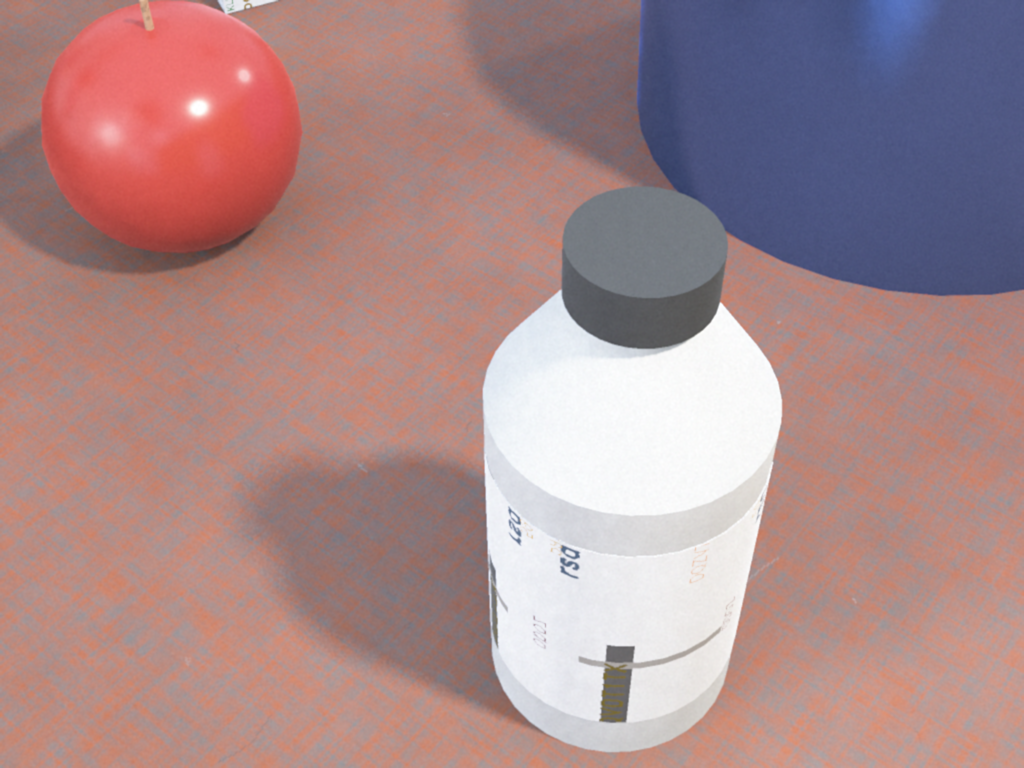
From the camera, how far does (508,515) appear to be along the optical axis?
11.07 inches

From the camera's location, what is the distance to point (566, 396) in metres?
0.26

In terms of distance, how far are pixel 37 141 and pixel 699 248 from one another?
1.071 ft

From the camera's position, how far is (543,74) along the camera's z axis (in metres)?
0.52

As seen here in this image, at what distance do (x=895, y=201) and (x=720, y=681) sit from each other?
161mm

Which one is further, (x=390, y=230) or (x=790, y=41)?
(x=390, y=230)

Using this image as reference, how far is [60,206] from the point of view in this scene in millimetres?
467

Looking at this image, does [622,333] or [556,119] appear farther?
[556,119]

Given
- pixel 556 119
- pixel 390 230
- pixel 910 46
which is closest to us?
pixel 910 46

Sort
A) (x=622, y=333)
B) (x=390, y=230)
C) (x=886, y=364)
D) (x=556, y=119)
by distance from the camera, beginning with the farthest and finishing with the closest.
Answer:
1. (x=556, y=119)
2. (x=390, y=230)
3. (x=886, y=364)
4. (x=622, y=333)

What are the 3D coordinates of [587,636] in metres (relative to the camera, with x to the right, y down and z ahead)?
(0.016, 0.054, 0.293)

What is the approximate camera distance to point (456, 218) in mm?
461

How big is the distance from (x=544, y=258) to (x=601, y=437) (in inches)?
7.85

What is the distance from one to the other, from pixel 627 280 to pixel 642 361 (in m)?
0.02

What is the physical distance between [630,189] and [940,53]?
15.5cm

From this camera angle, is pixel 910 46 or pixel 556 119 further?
pixel 556 119

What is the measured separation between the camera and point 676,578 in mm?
276

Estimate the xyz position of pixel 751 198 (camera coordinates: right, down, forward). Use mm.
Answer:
(77, -60, 437)

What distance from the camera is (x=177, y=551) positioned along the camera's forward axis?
0.37 meters

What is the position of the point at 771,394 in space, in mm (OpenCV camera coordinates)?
(52, 2, 273)

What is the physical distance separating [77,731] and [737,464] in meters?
0.18

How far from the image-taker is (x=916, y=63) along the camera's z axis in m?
0.37

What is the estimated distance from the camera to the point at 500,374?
0.28m
